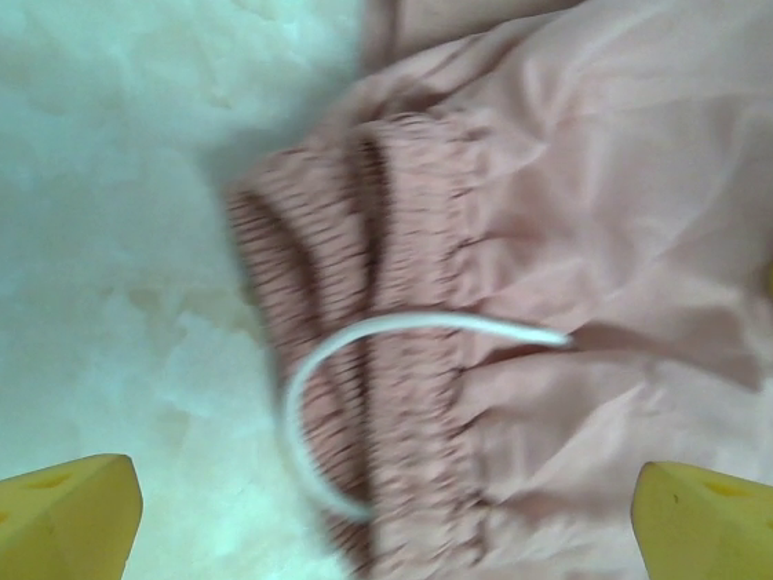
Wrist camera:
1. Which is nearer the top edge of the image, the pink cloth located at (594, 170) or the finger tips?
The pink cloth located at (594, 170).
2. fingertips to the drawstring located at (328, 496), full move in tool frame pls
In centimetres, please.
Left: 2.1 centimetres; down: 8.0 centimetres; forward: 7.2 centimetres.
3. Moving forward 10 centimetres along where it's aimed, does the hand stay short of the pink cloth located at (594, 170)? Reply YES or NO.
YES.
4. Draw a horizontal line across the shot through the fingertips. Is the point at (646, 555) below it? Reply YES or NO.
YES.
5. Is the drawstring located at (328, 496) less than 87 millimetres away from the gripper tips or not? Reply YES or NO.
NO.
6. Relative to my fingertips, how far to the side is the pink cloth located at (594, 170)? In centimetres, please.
Right: 9.0 centimetres.
